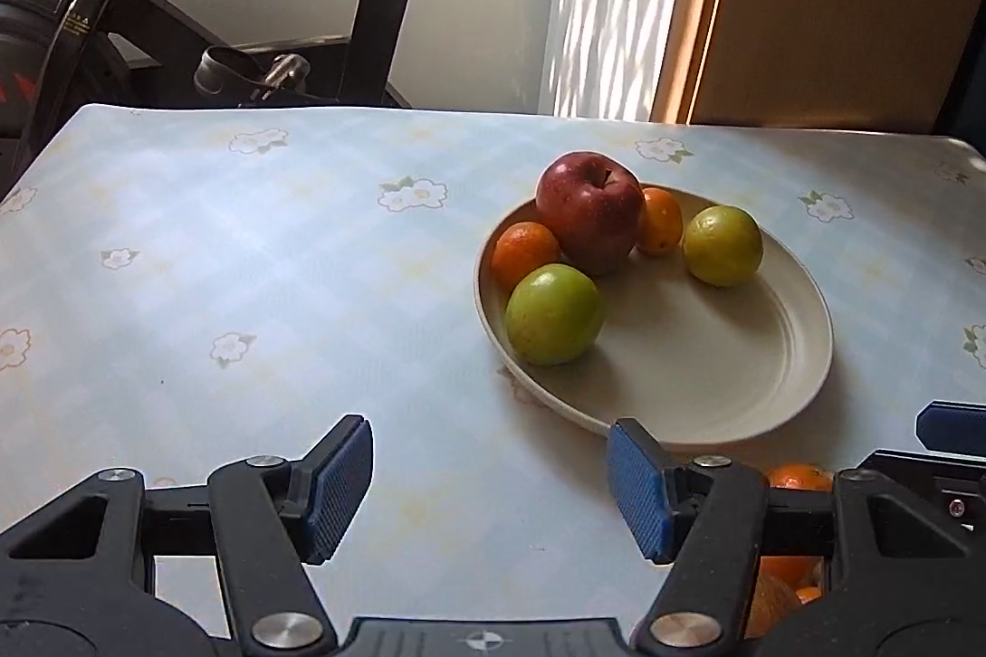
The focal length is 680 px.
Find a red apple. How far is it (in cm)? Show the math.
Pixel: (591, 200)
Edges: (556, 159), (629, 253)
Apparent size = √((629 − 556)² + (253 − 159)²) = 119 px
Real size ≈ 6.4 cm
Depth = focal length × real size ÷ apparent size = 680 × 6.4 ÷ 119 = 36.6 cm
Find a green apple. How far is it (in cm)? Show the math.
Pixel: (556, 306)
Edges: (511, 343), (596, 287)
Apparent size = √((596 − 511)² + (343 − 287)²) = 102 px
Real size ≈ 4.8 cm
Depth = focal length × real size ÷ apparent size = 680 × 4.8 ÷ 102 = 32.0 cm
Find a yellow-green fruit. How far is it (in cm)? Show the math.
Pixel: (722, 244)
Edges: (722, 205), (722, 286)
Apparent size = 286 − 205 = 81 px
Real size ≈ 4.6 cm
Depth = focal length × real size ÷ apparent size = 680 × 4.6 ÷ 81 = 38.6 cm
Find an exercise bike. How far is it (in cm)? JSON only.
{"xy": [13, 49], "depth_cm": 71.9}
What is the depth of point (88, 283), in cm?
35.5
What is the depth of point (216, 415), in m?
0.299
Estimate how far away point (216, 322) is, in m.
0.343
